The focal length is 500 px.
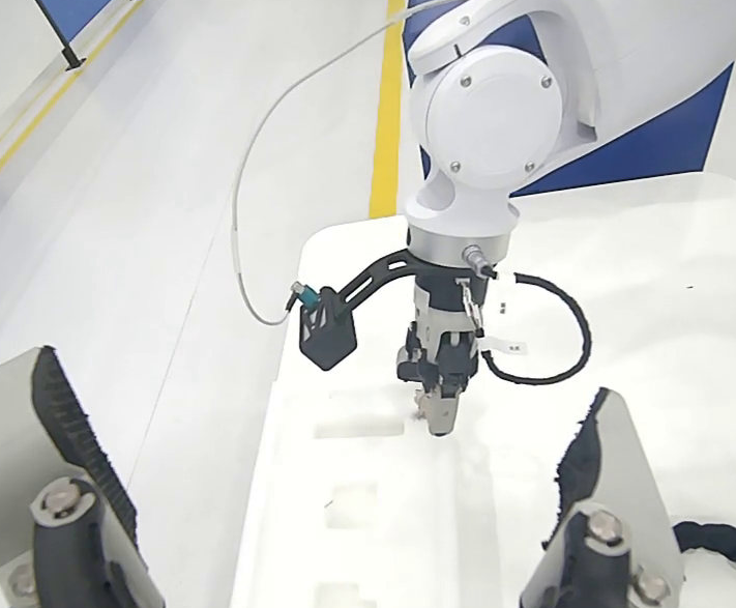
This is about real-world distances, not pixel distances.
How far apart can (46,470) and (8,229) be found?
2.939 meters

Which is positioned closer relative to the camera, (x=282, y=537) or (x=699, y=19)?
(x=699, y=19)

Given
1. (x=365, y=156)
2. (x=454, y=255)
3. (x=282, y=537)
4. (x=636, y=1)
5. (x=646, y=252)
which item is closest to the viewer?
(x=636, y=1)

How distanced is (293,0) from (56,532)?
3994 mm

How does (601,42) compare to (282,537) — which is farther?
(282,537)

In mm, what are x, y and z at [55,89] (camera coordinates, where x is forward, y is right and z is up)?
(3677, -2328, 1608)

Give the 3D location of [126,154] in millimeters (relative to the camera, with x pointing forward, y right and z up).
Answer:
(2589, -1255, 779)

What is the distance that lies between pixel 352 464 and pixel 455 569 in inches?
5.52

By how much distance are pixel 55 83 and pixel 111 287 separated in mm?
2880

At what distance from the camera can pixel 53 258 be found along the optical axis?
6.890 feet

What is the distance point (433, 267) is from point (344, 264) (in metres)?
0.383

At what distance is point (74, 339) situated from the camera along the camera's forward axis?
1.702m

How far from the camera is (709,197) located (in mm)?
663

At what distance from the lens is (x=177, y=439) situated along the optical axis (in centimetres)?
131.9

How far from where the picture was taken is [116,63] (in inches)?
143.95

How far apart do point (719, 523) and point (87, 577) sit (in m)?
0.470

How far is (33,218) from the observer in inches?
94.56

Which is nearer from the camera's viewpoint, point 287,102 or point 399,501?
point 399,501

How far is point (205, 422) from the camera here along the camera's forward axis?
52.65 inches

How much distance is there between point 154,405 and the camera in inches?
55.81

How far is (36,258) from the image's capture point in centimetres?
213.4

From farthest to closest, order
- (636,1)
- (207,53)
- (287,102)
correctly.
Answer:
(207,53) → (287,102) → (636,1)

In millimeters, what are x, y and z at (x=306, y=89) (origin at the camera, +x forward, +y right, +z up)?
(2562, -304, 1057)
